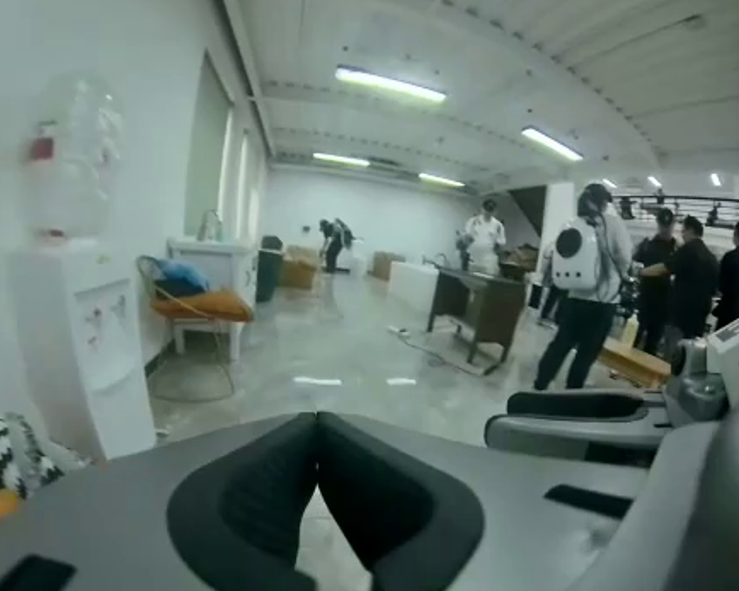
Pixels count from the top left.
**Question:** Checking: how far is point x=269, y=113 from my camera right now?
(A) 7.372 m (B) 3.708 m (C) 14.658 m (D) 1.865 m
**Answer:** B

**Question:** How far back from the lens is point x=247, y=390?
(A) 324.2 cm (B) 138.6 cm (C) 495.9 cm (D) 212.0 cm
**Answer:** B

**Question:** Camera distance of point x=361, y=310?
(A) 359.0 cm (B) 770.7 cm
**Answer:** A

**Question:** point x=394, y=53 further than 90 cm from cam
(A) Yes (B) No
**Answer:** A

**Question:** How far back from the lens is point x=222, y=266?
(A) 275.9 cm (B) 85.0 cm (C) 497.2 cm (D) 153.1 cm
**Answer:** D

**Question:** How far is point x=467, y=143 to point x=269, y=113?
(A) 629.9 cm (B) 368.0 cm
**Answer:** B

